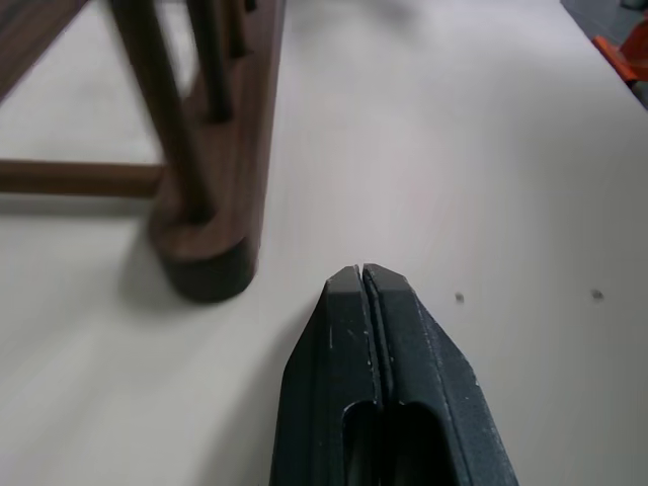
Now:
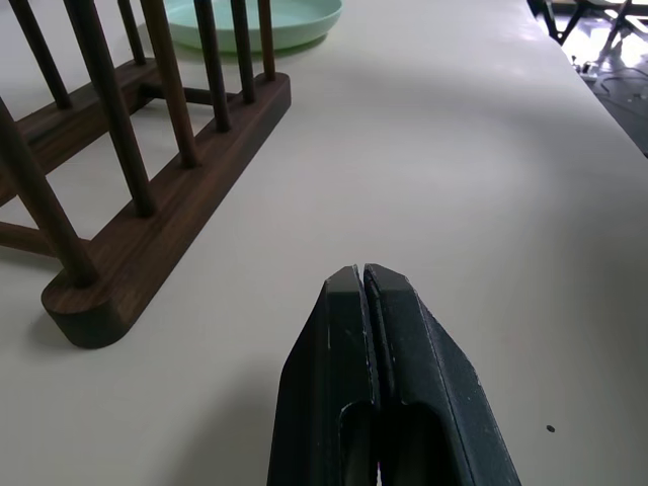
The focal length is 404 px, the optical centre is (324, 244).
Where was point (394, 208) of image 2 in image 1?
[305, 83]
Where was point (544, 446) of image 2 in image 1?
[471, 319]
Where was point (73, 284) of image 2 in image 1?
moved
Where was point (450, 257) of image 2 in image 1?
[370, 132]
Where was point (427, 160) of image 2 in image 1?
[345, 29]
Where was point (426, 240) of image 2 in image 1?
[343, 115]
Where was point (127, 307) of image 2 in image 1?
moved
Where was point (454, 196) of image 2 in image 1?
[375, 67]
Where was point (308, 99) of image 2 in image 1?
out of view
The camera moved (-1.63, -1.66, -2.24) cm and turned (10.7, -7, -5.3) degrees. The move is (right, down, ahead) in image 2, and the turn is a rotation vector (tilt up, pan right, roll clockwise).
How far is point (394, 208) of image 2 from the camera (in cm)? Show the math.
Same point in image 1: (305, 83)
Lens distortion: small
Corrected for the turn = (305, 83) rotated by (-10.7, 7, 5.3) degrees = (365, 166)
Shift in y = 166 − 208 = -42 px
Pixels from centre = 166 − 244 = -78 px
Depth = (focal length × move down − pixels from centre × move ahead) / shift = (404 × (-1.66) − (-78) × (-2.24)) / (-42) = (-670.64 − 174.72) / (-42) = -845.36 / (-42) = 20.1 cm
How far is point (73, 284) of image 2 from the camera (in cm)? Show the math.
Same point in image 1: it moved, so can't triangulate
Depth by eye ≈ 13.5 cm
